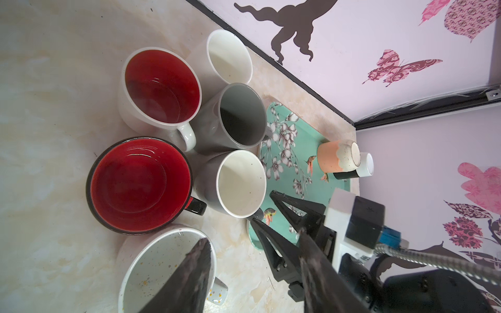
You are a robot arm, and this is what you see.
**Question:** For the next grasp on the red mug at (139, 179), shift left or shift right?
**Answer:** left

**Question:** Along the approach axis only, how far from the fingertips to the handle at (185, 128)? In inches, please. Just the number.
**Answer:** 5.6

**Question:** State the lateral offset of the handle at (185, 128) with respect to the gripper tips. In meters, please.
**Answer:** left by 0.083

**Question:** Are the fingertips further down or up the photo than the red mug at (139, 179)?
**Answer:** down

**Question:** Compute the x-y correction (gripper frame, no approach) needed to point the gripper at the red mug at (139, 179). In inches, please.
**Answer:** left by 6.0, down by 2.0

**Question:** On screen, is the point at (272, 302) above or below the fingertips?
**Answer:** below

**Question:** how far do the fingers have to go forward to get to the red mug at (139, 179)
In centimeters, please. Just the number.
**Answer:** 13.1

